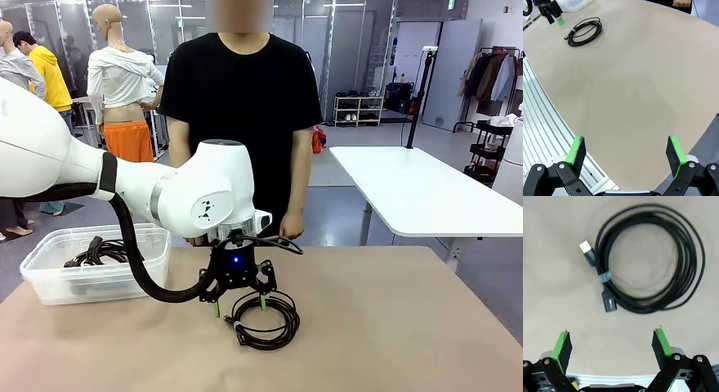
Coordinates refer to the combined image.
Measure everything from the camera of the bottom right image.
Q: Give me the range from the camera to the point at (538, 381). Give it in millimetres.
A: about 84 millimetres
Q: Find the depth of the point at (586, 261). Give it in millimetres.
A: about 200 millimetres
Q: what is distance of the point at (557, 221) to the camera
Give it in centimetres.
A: about 17.1 centimetres
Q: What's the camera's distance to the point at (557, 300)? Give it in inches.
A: about 8.6 inches
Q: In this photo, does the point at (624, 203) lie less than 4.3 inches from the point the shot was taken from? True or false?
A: false
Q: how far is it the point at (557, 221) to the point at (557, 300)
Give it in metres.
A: about 0.120 metres
